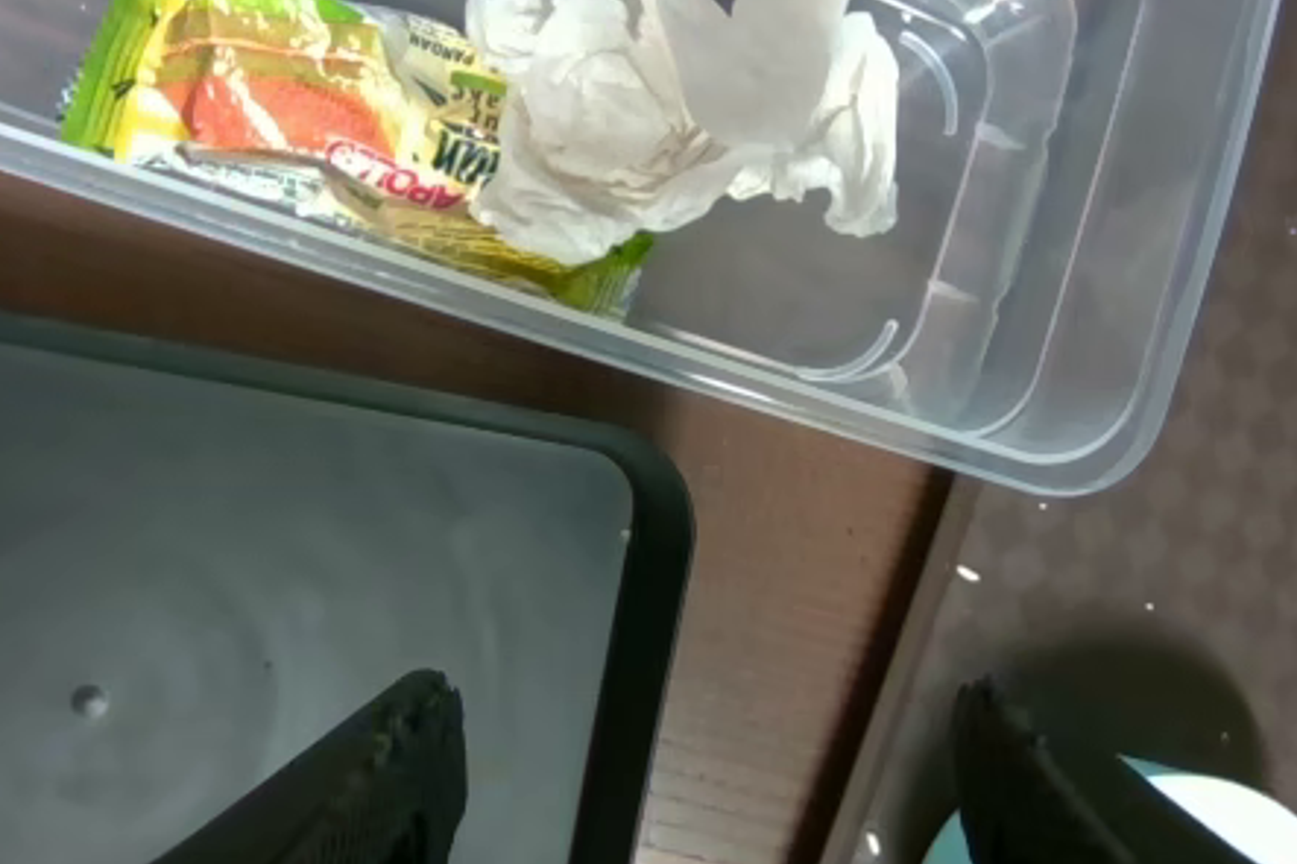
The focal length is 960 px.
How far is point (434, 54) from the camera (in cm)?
22.4
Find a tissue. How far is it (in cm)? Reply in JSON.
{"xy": [689, 103], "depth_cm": 19.4}
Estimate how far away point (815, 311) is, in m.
0.261
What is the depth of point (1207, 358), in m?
0.283
